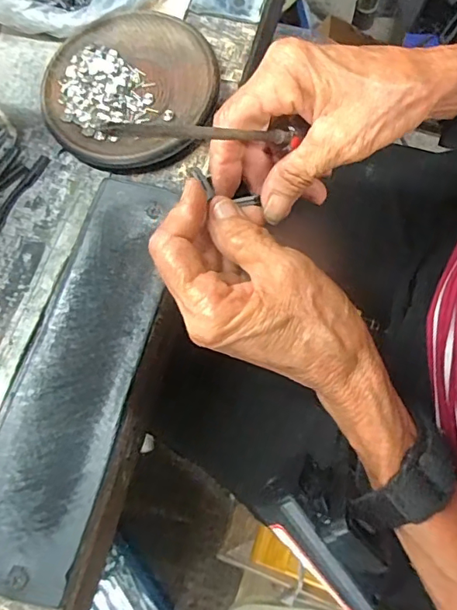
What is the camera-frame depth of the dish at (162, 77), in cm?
33.0
